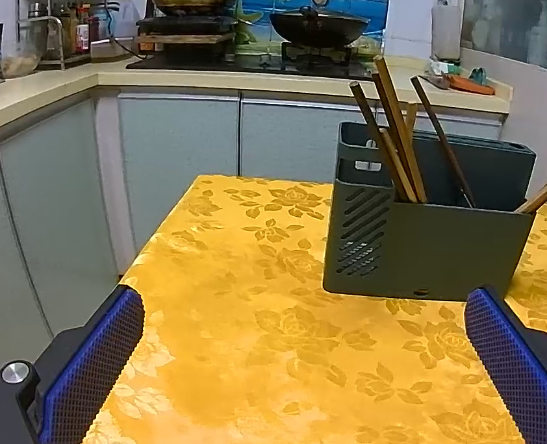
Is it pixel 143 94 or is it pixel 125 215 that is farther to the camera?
pixel 125 215

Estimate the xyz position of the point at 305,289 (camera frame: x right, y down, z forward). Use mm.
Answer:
(33, 71, 419)

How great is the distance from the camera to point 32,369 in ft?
0.23

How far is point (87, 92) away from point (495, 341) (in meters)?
1.16

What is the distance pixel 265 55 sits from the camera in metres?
1.29

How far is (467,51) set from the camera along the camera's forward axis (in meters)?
1.25

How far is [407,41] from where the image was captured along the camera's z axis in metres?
1.40

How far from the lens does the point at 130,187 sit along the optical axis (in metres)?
1.19

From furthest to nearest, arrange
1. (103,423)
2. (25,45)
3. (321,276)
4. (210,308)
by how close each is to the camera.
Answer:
(25,45)
(321,276)
(210,308)
(103,423)

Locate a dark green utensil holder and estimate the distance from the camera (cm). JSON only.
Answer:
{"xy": [423, 233], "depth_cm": 36.3}

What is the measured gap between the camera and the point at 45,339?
0.90 m

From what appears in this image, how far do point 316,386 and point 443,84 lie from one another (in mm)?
990

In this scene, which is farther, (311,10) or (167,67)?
(167,67)

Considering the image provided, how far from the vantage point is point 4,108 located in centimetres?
66.5

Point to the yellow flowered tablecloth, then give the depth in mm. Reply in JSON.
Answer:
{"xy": [303, 398], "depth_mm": 295}

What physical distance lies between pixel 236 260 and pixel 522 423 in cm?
40.1

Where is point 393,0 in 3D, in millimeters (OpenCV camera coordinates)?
(456, -847, 1326)

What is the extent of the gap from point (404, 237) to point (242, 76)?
2.522 feet

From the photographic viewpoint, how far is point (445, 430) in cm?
25.9
